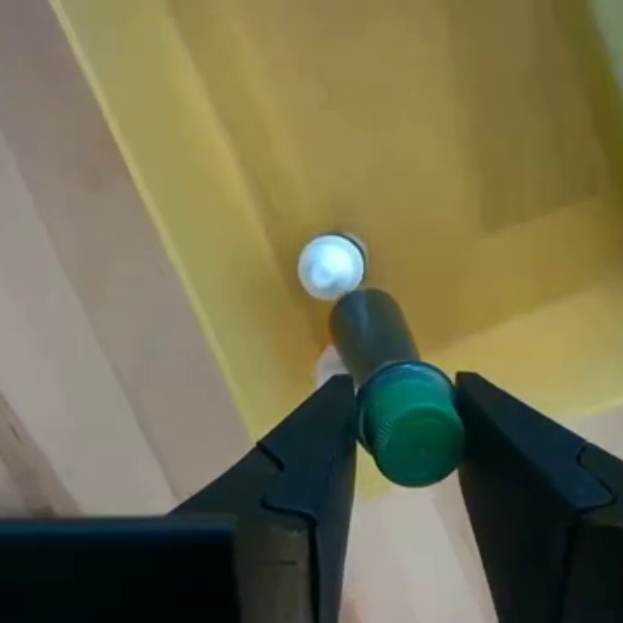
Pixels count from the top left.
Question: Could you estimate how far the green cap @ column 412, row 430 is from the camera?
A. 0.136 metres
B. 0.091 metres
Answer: B

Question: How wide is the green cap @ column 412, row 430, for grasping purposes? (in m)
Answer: 0.015 metres.

